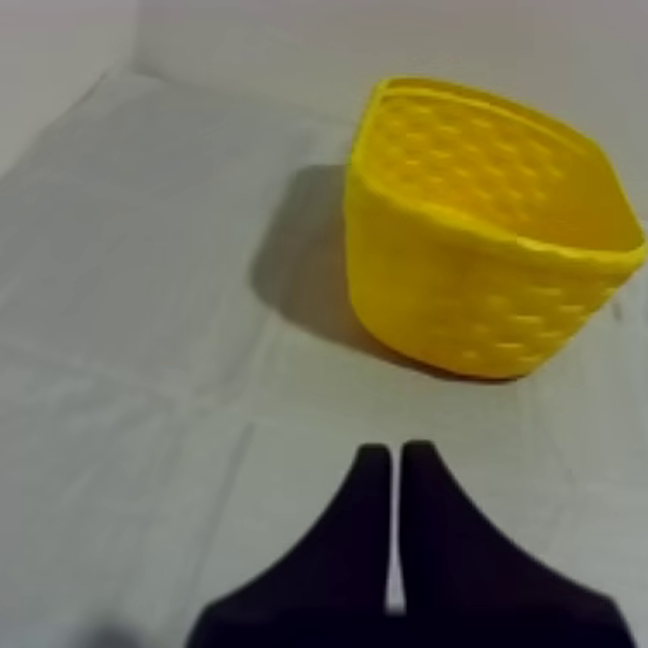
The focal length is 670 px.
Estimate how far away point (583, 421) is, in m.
0.42
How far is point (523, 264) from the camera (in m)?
0.35
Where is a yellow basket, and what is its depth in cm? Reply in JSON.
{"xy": [497, 249], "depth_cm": 34.6}
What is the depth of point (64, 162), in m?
0.51
